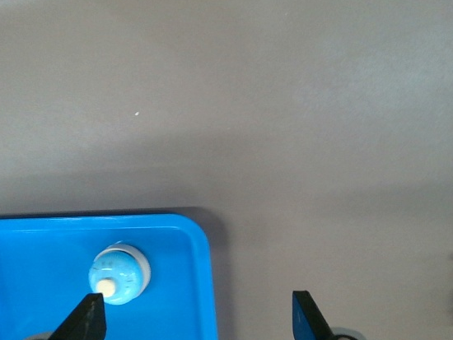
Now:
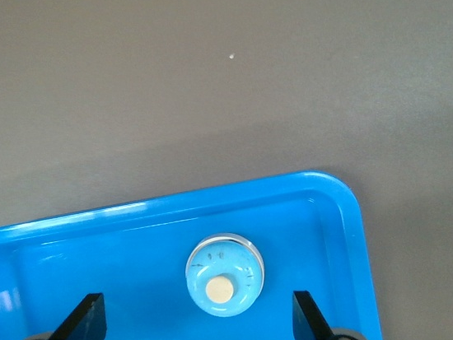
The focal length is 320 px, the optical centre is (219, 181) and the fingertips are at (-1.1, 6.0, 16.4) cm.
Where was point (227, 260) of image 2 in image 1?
[114, 268]
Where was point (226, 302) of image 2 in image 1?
[110, 296]
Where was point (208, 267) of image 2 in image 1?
[100, 271]
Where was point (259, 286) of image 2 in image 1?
[138, 287]
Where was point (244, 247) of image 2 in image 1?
[131, 258]
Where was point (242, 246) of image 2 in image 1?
[130, 257]
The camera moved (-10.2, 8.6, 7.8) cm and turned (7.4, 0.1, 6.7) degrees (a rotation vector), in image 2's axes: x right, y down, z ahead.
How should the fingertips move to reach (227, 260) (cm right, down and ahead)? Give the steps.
Match in image 1: (114, 268)
Lens distortion: small
With the camera's turn undone = (114, 268) rotated by (-7.4, -0.1, -6.7) degrees = (122, 327)
Parallax in x = 122 − 227 = -105 px
Pixels from centre = 122 − 219 = -97 px
Depth = (focal length × move right − pixels from centre × move ahead) / parallax = (320 × (-10.2) − (-97) × 7.8) / (-105) = (-3264 − (-756.6)) / (-105) = -2507.4 / (-105) = 23.9 cm
Right of the camera = (x − centre x) × depth / focal length = (227 − 219) × 23.9 / 320 = 0.6 cm
Down from the camera = (y − centre y) × depth / focal length = (260 − 181) × 23.9 / 320 = 5.9 cm
Offset = (right, down, depth) − fingertips = (0.6, 5.9, 23.9) − (-1.1, 6.0, 16.4) = (1.7, -0.1, 7.5) cm
If I closed now, would that point be between the fingertips? no
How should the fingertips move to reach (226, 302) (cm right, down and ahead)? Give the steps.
Match in image 1: (110, 296)
Lens distortion: small
With the camera's turn undone = (110, 296) rotated by (-7.4, -0.1, -6.7) degrees = (120, 358)
Parallax in x = 120 − 226 = -106 px
Pixels from centre = 120 − 219 = -99 px
Depth = (focal length × move right − pixels from centre × move ahead) / parallax = (320 × (-10.2) − (-99) × 7.8) / (-106) = (-3264 − (-772.2)) / (-106) = -2491.8 / (-106) = 23.5 cm
Right of the camera = (x − centre x) × depth / focal length = (226 − 219) × 23.5 / 320 = 0.5 cm
Down from the camera = (y − centre y) × depth / focal length = (302 − 181) × 23.5 / 320 = 8.9 cm
Offset = (right, down, depth) − fingertips = (0.5, 8.9, 23.5) − (-1.1, 6.0, 16.4) = (1.6, 2.9, 7.1) cm
If I closed now, would that point be between the fingertips? no
